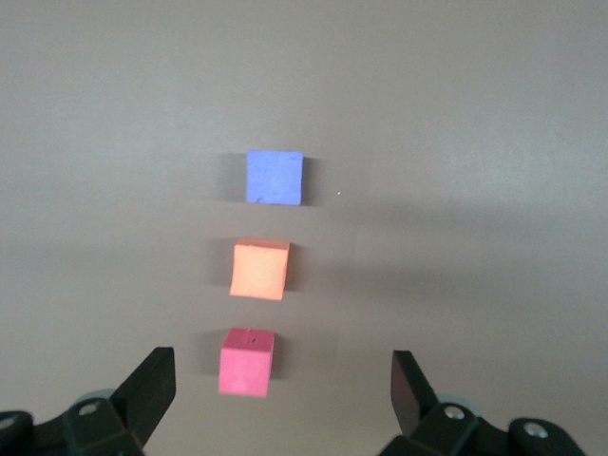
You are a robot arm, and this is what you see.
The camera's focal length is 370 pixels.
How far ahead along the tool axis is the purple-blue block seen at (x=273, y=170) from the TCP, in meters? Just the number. 0.257
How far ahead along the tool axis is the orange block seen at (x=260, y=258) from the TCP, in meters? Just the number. 0.265
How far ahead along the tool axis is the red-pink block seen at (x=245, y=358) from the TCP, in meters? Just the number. 0.272
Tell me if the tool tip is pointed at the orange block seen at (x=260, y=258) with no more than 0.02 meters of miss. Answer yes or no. no
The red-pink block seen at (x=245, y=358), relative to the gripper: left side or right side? left
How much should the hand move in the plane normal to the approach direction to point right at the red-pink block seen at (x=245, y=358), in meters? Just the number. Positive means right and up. -0.065, -0.116
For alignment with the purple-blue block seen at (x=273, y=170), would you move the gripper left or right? left
